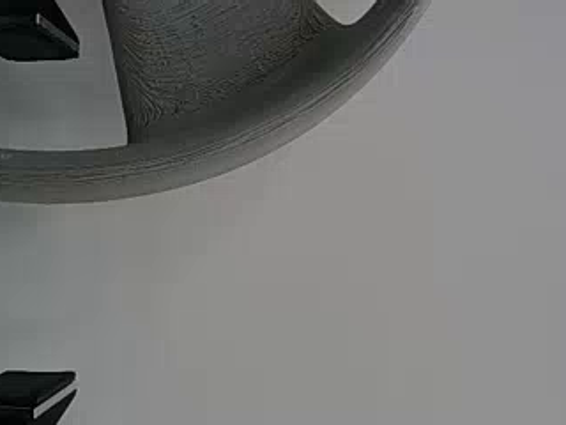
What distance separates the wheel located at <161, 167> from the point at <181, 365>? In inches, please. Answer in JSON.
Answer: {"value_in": 6.2}
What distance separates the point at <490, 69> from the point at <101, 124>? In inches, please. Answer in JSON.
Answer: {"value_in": 9.1}
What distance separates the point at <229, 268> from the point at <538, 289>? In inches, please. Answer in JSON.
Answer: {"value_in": 7.9}
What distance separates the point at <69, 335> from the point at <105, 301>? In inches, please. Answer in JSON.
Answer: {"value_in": 1.1}
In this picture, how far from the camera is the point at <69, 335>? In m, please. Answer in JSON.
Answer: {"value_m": 0.214}
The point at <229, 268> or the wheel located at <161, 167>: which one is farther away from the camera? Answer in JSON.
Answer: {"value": "point at <229, 268>"}
